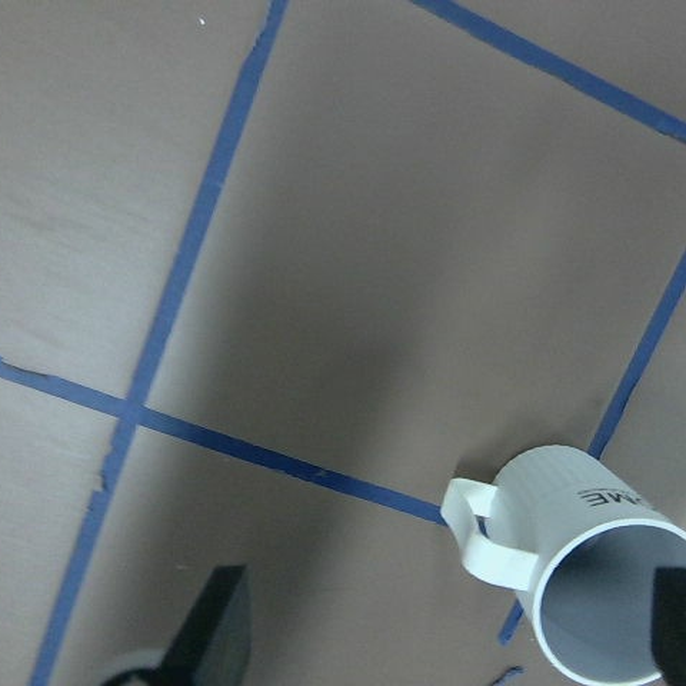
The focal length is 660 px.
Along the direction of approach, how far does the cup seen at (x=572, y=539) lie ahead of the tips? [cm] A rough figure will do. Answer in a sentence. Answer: The forward offset of the cup seen at (x=572, y=539) from the gripper's fingertips along the gripper's pointing direction is 11 centimetres.
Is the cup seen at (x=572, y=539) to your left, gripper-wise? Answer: no
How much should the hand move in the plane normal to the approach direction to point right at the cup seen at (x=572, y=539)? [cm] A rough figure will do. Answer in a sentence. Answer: The sideways and vertical offset from the gripper's axis to the cup seen at (x=572, y=539) is 6 centimetres to the right and 4 centimetres down.
